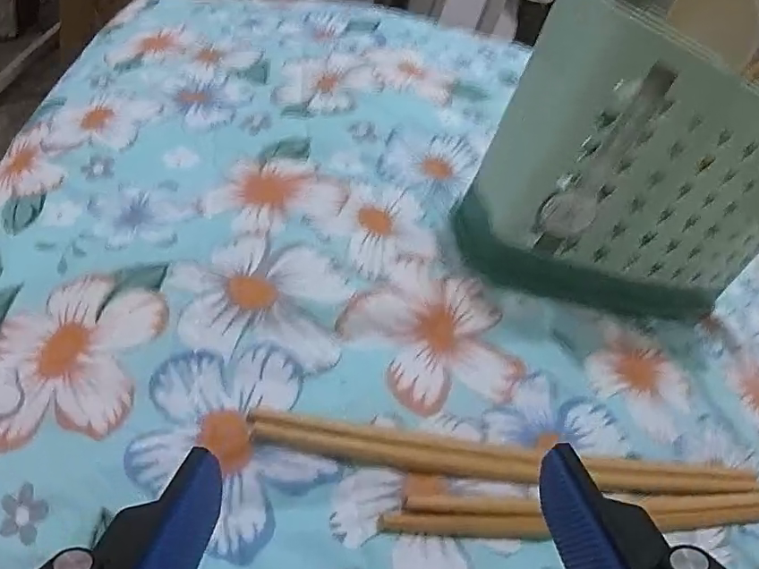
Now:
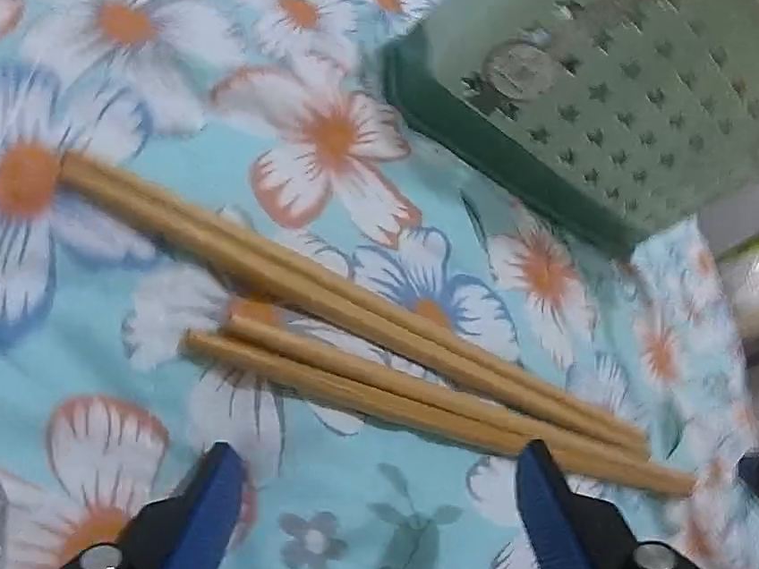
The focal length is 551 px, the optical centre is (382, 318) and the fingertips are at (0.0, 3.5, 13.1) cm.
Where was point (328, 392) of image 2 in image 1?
[490, 528]
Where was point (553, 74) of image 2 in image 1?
[594, 206]
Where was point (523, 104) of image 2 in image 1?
[578, 237]
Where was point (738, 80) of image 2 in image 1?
[748, 144]
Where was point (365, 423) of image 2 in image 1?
[522, 542]
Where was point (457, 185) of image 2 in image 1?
[547, 325]
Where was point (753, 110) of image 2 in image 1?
out of view
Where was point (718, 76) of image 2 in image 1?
[729, 150]
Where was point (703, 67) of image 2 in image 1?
[714, 149]
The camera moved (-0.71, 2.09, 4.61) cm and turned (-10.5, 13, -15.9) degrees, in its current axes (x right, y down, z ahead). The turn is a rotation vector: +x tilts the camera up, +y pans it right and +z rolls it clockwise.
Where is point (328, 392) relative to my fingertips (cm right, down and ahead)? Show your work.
In image 1: (490, 528)
Lens distortion: too large to triangulate
Estimated depth ≈ 13.1 cm
Right of the camera = (x - centre x) * depth / focal length = (328 - 382) * 13.1 / 551 = -1.3 cm
Down from the camera = (y - centre y) * depth / focal length = (392 - 318) * 13.1 / 551 = 1.8 cm
Offset = (right, down, depth) - fingertips = (-1.3, 1.8, 13.1) - (0.0, 3.5, 13.1) = (-1.3, -1.7, 0.0) cm
Would closing now pinch that exact spot? maybe
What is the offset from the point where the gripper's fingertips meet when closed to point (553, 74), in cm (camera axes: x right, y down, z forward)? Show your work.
In image 1: (594, 206)
Lens distortion: too large to triangulate
Estimated depth ≈ 18.7 cm
Right of the camera ≈ 6.5 cm
Down from the camera ≈ -9.2 cm
Offset = (right, down, depth) - fingertips = (6.5, -9.2, 18.7) - (0.0, 3.5, 13.1) = (6.5, -12.7, 5.6) cm
Would closing now pinch that exact spot? no
